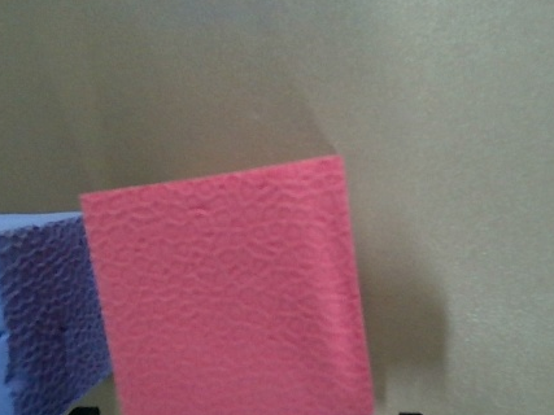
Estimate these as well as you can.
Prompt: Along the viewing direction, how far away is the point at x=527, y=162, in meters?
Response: 0.154 meters.

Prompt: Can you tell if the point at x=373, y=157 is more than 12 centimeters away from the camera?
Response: Yes.

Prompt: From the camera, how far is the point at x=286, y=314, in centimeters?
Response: 10.8 centimeters.

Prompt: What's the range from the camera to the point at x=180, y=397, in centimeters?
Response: 11.2 centimeters.

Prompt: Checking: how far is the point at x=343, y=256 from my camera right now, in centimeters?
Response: 10.5 centimeters.

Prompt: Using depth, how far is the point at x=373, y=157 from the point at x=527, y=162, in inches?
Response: 1.8 inches.

